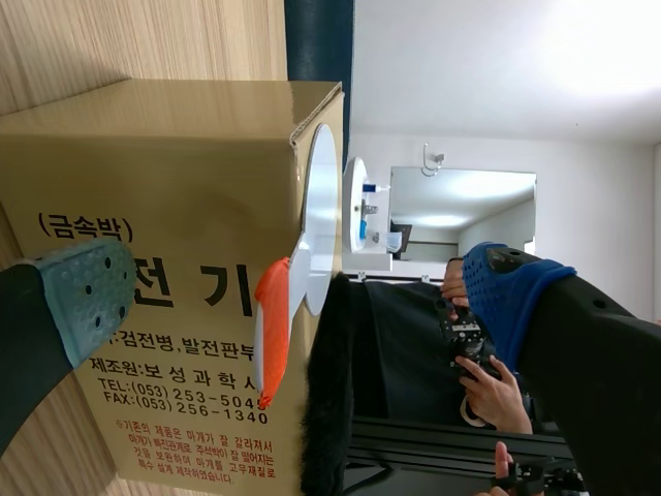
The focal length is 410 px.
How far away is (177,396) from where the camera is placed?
6.38 inches

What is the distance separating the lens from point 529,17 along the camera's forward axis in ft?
4.911

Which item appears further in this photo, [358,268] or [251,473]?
[358,268]

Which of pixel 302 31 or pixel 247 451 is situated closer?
pixel 247 451

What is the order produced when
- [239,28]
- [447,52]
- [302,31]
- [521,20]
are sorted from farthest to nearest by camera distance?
1. [447,52]
2. [521,20]
3. [302,31]
4. [239,28]

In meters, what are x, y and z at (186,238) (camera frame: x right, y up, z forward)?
(-0.046, 0.002, 0.124)

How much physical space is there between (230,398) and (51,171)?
0.101m

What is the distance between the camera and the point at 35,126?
4.78 inches

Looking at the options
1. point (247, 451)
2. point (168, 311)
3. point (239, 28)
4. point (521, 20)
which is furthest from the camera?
point (521, 20)

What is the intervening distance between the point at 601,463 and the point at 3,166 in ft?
0.548

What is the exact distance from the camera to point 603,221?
248.5 cm

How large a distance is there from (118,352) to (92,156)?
0.260 feet

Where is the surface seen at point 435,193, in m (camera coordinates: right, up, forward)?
(0.686, 0.362, 2.825)

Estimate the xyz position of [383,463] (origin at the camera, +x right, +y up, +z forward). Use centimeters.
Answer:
(9.4, -43.9, 80.8)

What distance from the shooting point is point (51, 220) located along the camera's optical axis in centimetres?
12.9

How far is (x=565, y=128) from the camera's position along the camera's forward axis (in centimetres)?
239.0

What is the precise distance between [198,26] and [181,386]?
22.8 centimetres

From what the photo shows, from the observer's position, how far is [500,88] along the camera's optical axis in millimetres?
2026

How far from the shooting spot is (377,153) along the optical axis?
2.690 m

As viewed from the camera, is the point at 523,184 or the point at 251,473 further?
the point at 523,184

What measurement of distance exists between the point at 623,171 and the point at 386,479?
2558 millimetres

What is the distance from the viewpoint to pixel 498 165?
2.588 m

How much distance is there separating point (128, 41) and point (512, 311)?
212 mm
